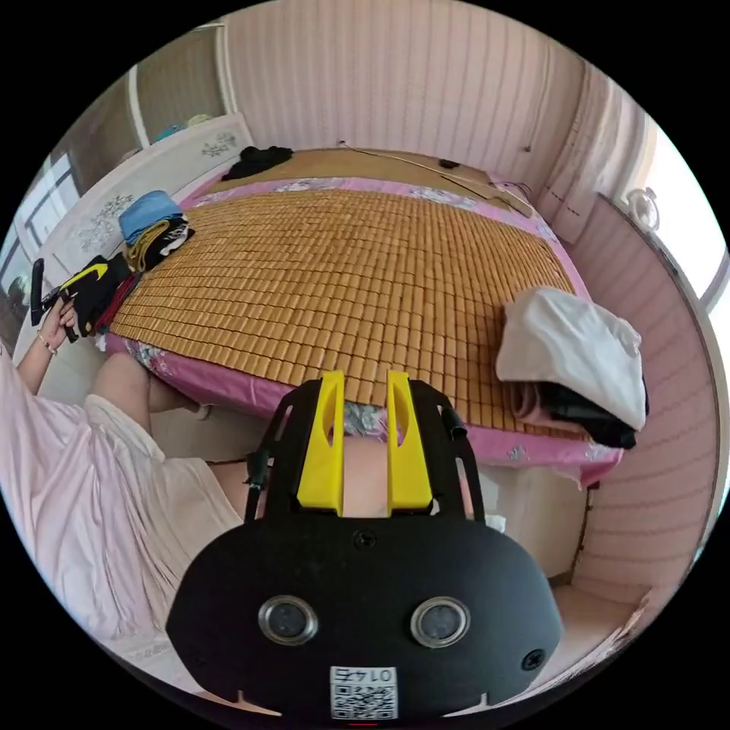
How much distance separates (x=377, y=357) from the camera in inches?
13.50

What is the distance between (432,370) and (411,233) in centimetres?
40.8

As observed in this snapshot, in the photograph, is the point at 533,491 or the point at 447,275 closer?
the point at 447,275

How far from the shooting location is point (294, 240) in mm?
479

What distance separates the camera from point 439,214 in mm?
572

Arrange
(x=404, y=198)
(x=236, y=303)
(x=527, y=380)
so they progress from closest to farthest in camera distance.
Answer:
(x=527, y=380) → (x=236, y=303) → (x=404, y=198)

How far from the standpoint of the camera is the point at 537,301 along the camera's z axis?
0.308 metres

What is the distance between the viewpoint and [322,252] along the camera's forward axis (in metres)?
0.455

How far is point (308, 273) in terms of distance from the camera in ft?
1.388

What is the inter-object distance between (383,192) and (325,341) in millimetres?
702

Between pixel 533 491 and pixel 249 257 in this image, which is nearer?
pixel 249 257

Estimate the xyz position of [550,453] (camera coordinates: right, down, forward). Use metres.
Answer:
(0.363, 0.161, 0.311)

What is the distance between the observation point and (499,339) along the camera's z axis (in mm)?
369

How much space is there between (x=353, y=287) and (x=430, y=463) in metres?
0.395

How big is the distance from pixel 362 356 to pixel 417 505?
0.968ft

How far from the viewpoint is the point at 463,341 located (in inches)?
14.27

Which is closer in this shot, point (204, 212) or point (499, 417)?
point (499, 417)

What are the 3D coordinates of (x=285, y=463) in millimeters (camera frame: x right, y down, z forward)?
(-29, 32, 68)

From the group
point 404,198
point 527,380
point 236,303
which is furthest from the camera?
point 404,198

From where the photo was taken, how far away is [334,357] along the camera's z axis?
34.0 centimetres

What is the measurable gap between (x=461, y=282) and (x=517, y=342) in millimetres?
202

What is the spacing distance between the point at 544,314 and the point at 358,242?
0.441m

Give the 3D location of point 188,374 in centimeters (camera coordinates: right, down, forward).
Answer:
(-36.8, 0.5, 34.6)
